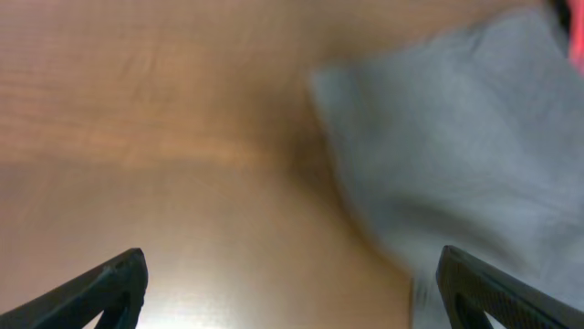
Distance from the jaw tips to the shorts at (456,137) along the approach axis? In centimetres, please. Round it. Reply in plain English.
Depth-wise, along the approach, the shorts at (456,137) lies in front of the fingers by 21 cm.
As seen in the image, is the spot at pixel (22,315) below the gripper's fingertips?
Yes.
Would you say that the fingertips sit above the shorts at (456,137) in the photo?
No.
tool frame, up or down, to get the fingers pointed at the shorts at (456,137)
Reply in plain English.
In the end effector's frame, pointing straight at the shorts at (456,137) requires the gripper to move down.
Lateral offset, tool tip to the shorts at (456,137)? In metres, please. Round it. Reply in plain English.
Seen from the wrist camera, the shorts at (456,137) is offset from the fingertips by 0.17 m right.
